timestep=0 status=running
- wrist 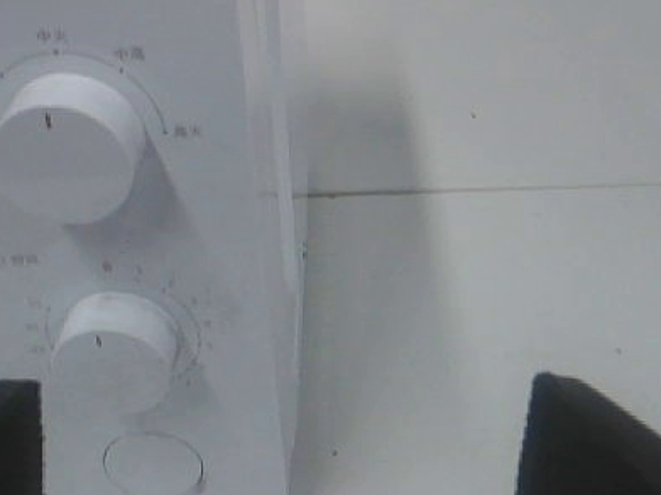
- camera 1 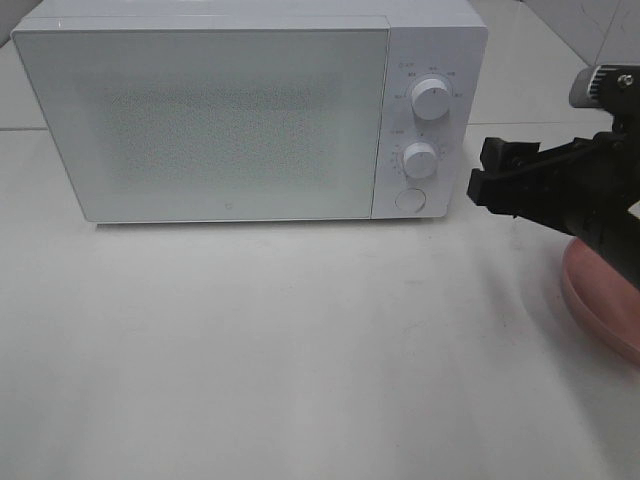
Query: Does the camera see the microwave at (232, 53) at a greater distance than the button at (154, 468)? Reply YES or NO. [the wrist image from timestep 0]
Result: NO.
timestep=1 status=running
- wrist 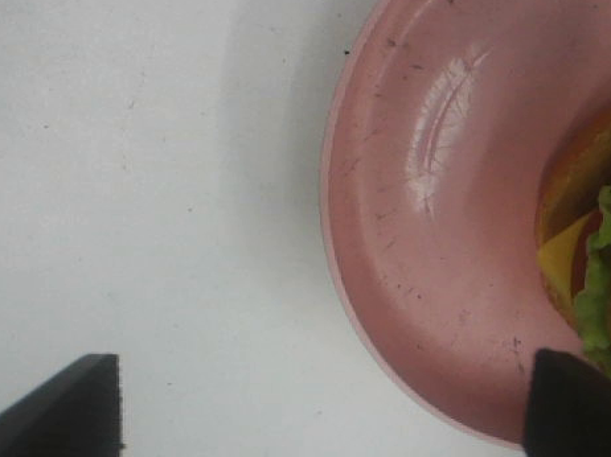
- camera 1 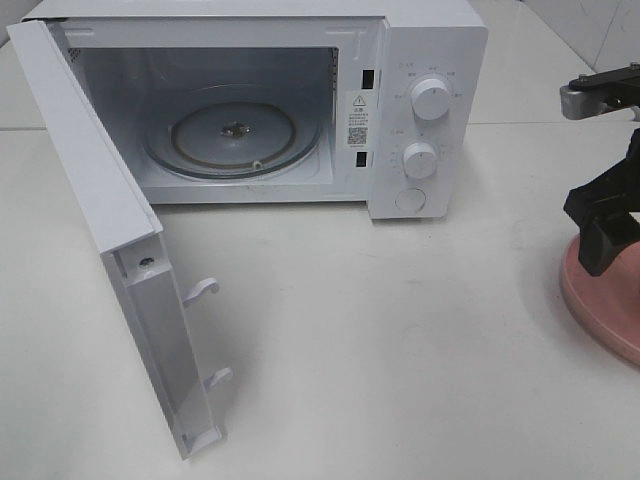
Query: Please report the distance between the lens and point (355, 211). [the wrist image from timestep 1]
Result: 24.4 centimeters.
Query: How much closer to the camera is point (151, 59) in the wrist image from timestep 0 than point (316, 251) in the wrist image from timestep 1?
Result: 4.7 centimeters.
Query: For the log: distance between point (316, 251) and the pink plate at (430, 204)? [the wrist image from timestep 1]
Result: 4.8 centimeters.
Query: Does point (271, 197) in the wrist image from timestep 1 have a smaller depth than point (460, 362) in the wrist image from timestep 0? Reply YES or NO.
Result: YES.
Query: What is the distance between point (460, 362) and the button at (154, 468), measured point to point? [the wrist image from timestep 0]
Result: 16.5 centimeters.
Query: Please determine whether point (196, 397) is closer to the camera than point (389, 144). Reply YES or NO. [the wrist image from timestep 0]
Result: YES.
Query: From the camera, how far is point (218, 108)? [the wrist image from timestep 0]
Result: 21.9 centimeters.
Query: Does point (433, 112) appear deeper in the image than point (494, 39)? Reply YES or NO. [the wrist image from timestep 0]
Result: NO.
